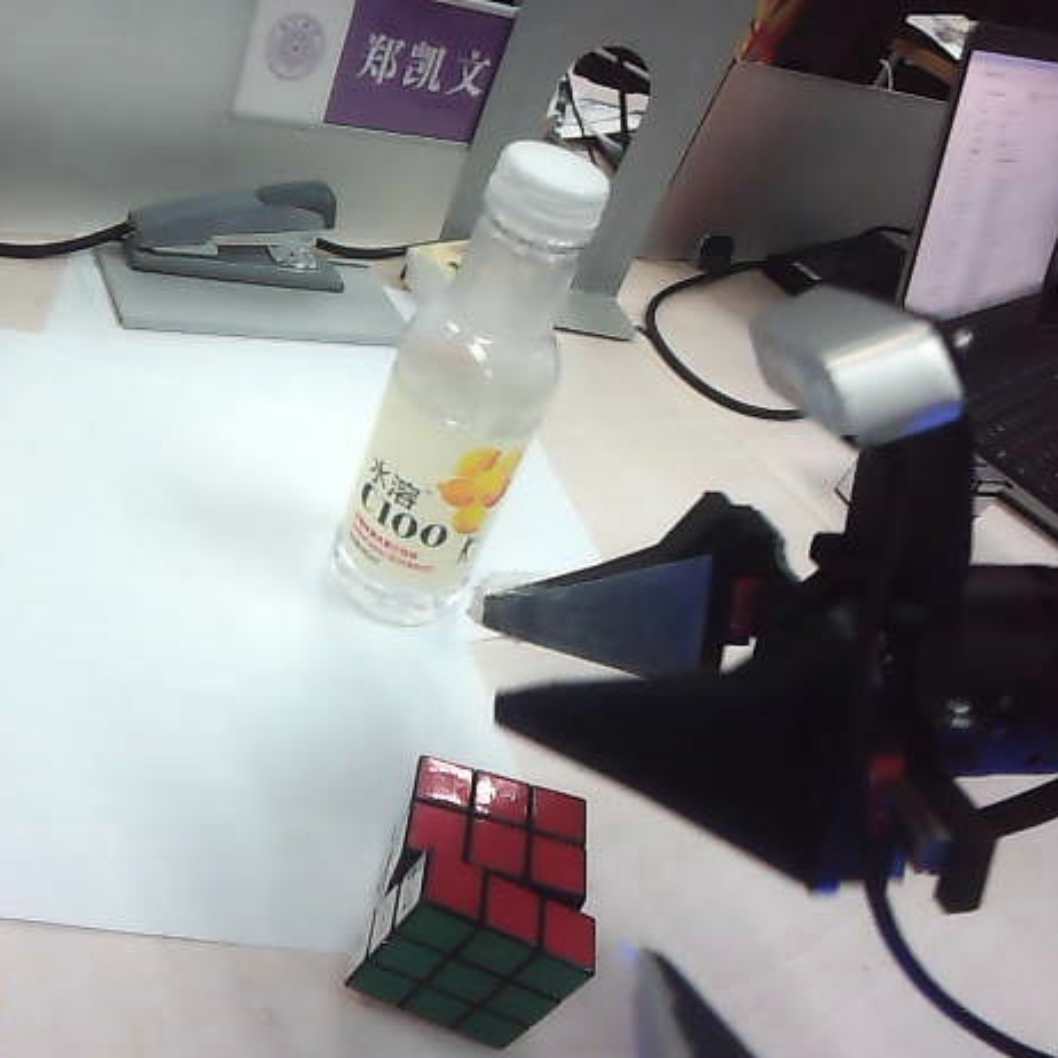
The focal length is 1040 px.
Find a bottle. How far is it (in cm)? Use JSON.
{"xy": [477, 367], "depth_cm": 38.4}
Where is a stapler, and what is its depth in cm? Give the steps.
Position in the image: (232, 234)
Opposite edges: (127, 237), (314, 237)
Span in pixels = 314 - 127 = 187 px
Real span: about 11.2 cm
Distance from the camera = focal length * real span / span in pixels = 1040 * 11.2 / 187 = 62.3 cm
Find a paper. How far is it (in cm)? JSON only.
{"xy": [124, 720], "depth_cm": 38.2}
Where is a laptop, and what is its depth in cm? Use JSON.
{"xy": [1031, 90], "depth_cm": 78.9}
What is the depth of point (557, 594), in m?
0.309
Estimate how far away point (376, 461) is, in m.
0.425
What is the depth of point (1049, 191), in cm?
89.8
